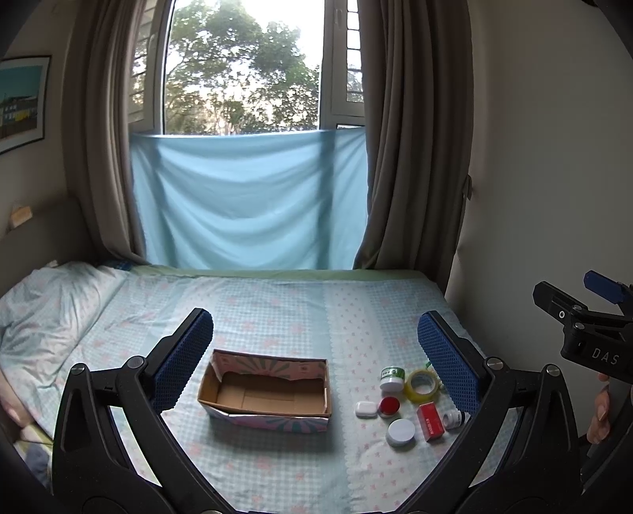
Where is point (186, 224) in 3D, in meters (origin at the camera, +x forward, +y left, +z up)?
(1.217, 0.718, 0.098)

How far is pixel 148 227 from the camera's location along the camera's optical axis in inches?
47.99

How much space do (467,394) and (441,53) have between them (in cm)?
117.0

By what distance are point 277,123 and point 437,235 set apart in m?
0.952

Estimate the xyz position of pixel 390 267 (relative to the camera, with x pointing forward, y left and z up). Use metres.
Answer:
(1.161, -0.367, -0.128)

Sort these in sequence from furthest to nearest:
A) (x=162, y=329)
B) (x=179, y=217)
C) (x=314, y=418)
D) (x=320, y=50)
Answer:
(x=179, y=217)
(x=320, y=50)
(x=162, y=329)
(x=314, y=418)

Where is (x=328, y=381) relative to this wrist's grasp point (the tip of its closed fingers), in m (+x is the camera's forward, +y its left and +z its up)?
(0.393, -0.029, -0.306)

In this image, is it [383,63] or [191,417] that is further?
[383,63]

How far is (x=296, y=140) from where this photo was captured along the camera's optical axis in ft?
3.543

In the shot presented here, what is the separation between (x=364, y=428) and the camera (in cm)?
47.6

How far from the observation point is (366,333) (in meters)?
0.782

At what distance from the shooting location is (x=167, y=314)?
80.0cm

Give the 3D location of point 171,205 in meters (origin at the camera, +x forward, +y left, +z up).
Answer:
(1.166, 0.796, 0.202)

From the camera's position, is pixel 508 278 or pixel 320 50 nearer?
pixel 508 278

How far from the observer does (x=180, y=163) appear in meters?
1.077

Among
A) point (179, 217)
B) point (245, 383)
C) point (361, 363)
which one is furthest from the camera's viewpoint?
point (179, 217)

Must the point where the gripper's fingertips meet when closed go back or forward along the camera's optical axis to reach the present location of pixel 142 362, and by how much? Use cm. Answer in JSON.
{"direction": "back", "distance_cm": 6.6}

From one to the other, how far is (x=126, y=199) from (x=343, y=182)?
3.764ft

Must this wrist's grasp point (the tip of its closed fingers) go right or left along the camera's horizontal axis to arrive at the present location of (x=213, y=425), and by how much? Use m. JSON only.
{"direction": "left", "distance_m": 0.264}

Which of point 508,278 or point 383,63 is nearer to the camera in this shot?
point 508,278

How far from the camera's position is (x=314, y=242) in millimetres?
1306

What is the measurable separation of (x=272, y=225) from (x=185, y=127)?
0.721 m

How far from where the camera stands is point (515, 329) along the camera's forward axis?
63.1 centimetres

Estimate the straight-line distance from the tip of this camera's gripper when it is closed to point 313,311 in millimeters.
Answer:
782

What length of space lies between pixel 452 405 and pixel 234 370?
64.0cm

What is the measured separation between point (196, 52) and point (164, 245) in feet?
3.683

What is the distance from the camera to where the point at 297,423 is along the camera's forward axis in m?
0.450
